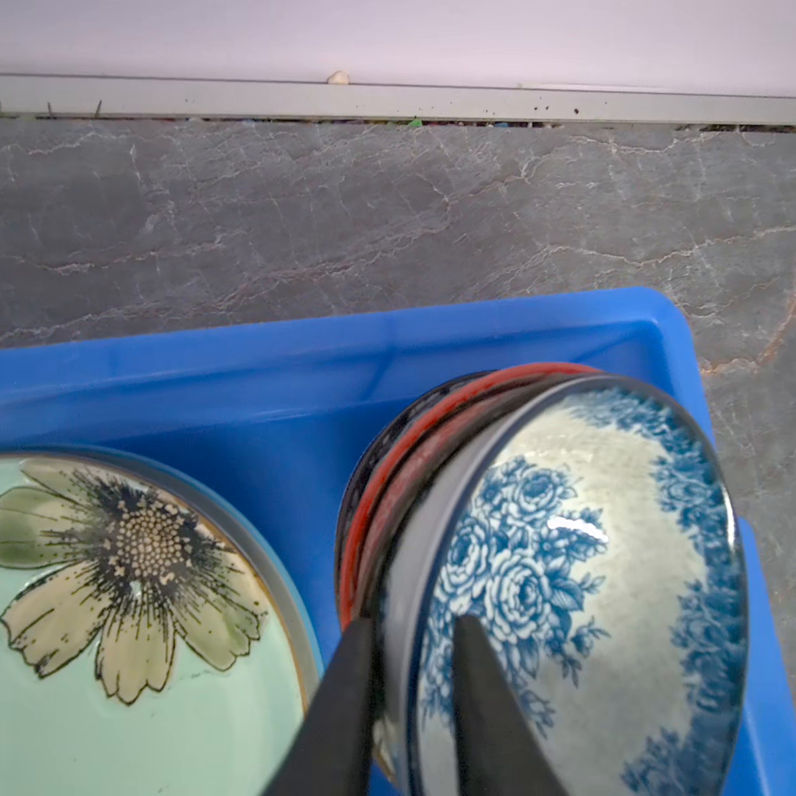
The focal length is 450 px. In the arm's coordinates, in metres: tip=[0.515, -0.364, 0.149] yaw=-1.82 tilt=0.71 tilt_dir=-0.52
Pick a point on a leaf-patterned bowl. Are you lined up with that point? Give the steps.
Leaf-patterned bowl: pixel (571, 529)
Going straight down, the gripper lands at: (401, 650)
Gap right in the picture ~ 0.066 m
Gap up in the picture ~ 0.020 m
Picture right, in the arm's axes = (cos(yaw), sin(yaw)) = (cos(-1.82), sin(-1.82)) = (-0.247, -0.969)
Picture up, in the arm's axes = (-sin(yaw), cos(yaw)) = (0.969, -0.247)
Move = gap right * picture right + gap up * picture up = 0.066 * (-0.247, -0.969) + 0.020 * (0.969, -0.247) = (0.003, -0.069) m
Target = tip + move = (0.515, -0.364) + (0.003, -0.069) = (0.518, -0.433) m
Length of the move = sqrt(0.003**2 + (-0.069)**2) = 0.069 m
Lined up (within 0.02 m)? 0.069 >= 0.02, so no
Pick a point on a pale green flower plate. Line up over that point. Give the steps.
Pale green flower plate: pixel (36, 623)
Going straight down, the gripper lands at: (401, 650)
Gap right in the picture ~ -0.109 m
Gap up in the picture ~ -0.010 m, ignoring height (the point only appears above the landing spot because of the viewpoint)
Picture right, in the arm's axes = (cos(yaw), sin(yaw)) = (cos(-1.82), sin(-1.82)) = (-0.247, -0.969)
Picture up, in the arm's axes = (-sin(yaw), cos(yaw)) = (0.969, -0.247)
Move = gap right * picture right + gap up * picture up = -0.109 * (-0.247, -0.969) + (-0.010) * (0.969, -0.247) = (0.017, 0.108) m
Target = tip + move = (0.515, -0.364) + (0.017, 0.108) = (0.532, -0.256) m
Length of the move = sqrt(0.017**2 + 0.108**2) = 0.109 m
Lined up before the move (within 0.02 m)? 0.109 >= 0.02, so no
